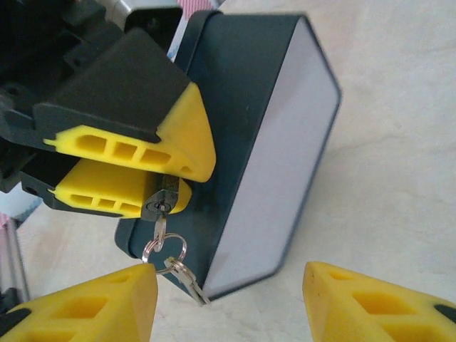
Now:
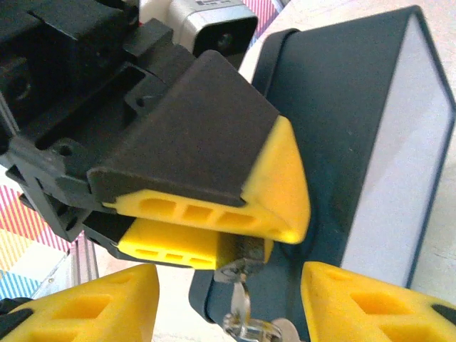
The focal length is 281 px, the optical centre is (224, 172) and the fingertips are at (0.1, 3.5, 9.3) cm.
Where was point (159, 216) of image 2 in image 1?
[92, 154]
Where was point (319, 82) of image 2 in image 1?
[229, 61]
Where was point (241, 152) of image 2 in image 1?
[158, 103]
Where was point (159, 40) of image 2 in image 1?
[93, 16]
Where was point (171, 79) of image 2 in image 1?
[103, 48]
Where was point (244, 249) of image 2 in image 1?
[163, 183]
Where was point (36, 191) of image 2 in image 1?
out of view
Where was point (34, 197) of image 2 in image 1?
out of view
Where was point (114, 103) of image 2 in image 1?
[53, 62]
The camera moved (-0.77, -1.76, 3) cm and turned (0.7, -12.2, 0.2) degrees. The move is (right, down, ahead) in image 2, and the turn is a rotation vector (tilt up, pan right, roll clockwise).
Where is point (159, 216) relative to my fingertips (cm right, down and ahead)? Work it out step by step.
Match in image 1: (92, 154)
Lens distortion: small
With the camera's turn undone = (92, 154) rotated by (-0.7, 12.2, -0.2) degrees = (159, 159)
Disparity in y = 159 - 216 = -57 px
Pixels from centre = 159 - 172 = -13 px
Depth = (focal length * move down - pixels from centre * move ahead) / disparity = (281 * (-1.76) - (-13) * 3) / (-57) = (-494.56 - (-39)) / (-57) = -455.56 / (-57) = 8.0 cm
Right of the camera = (x - centre x) * depth / focal length = (159 - 224) * 8.0 / 281 = -1.9 cm
Down from the camera = (y - centre y) * depth / focal length = (216 - 172) * 8.0 / 281 = 1.3 cm
Offset = (right, down, depth) - fingertips = (-1.9, 1.3, 8.0) - (0.1, 3.5, 9.3) = (-2.0, -2.2, -1.3) cm
Between the fingers? no
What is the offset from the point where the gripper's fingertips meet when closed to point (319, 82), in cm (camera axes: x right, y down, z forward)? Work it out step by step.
Match in image 1: (229, 61)
Lens distortion: small
With the camera's turn undone = (229, 61) rotated by (-0.7, 12.2, -0.2) degrees = (289, 62)
Disparity in x = 289 - 319 = -30 px
Pixels from centre = 289 - 224 = 65 px
Depth = (focal length * move right - pixels from centre * move ahead) / disparity = (281 * (-0.77) - 65 * 3) / (-30) = (-216.37 - 195) / (-30) = -411.37 / (-30) = 13.7 cm
Right of the camera = (x - centre x) * depth / focal length = (319 - 224) * 13.7 / 281 = 4.6 cm
Down from the camera = (y - centre y) * depth / focal length = (82 - 172) * 13.7 / 281 = -4.4 cm
Offset = (right, down, depth) - fingertips = (4.6, -4.4, 13.7) - (0.1, 3.5, 9.3) = (4.5, -7.9, 4.4) cm
Between the fingers? no
